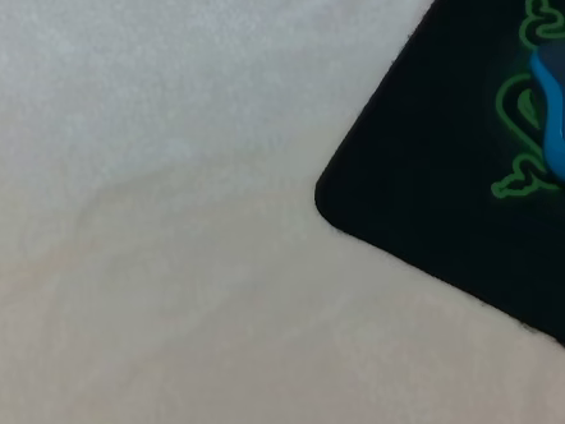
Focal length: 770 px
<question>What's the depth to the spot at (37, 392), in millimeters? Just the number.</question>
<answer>340</answer>
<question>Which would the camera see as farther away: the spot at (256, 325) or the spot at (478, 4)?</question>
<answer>spot at (478, 4)</answer>
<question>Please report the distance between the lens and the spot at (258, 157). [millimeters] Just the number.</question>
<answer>401</answer>
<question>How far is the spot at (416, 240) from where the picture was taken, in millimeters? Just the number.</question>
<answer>378</answer>
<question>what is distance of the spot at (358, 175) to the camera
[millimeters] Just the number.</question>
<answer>396</answer>
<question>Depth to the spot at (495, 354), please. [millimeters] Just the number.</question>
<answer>353</answer>
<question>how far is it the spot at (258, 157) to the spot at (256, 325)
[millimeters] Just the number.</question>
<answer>92</answer>
